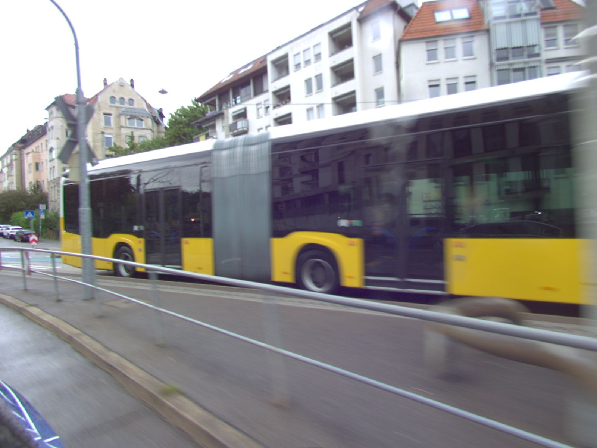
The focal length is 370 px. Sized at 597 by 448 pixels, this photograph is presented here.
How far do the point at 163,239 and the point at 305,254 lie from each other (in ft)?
13.7

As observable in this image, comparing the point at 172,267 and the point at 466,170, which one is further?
the point at 172,267

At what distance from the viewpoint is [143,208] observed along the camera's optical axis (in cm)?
953

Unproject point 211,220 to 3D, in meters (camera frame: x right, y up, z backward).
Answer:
(-1.86, 0.09, -8.13)

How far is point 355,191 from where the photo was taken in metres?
6.53

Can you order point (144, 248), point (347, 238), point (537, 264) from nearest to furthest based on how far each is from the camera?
point (537, 264) → point (347, 238) → point (144, 248)

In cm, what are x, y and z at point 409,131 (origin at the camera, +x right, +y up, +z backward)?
(171, 138, -568)

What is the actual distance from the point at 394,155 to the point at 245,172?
320cm

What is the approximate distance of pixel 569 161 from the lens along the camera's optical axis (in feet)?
9.69

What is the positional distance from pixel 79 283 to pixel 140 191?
8.04ft

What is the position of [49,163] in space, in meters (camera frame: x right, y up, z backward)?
(-40.27, 9.58, -62.34)

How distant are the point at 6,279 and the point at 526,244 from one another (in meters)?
12.0

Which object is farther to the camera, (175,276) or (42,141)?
(42,141)

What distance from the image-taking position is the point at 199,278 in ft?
32.0

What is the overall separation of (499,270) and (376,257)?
185 centimetres

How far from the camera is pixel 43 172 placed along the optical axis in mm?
71023

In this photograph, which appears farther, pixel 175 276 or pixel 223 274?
pixel 175 276

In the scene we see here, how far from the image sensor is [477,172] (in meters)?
7.58

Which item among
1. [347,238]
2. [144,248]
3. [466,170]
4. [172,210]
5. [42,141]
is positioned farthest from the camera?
[42,141]

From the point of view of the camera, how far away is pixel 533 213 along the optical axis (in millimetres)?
4900

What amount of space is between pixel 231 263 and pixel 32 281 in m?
5.25

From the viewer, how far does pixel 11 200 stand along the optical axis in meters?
62.9

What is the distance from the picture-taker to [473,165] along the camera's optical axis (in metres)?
7.43
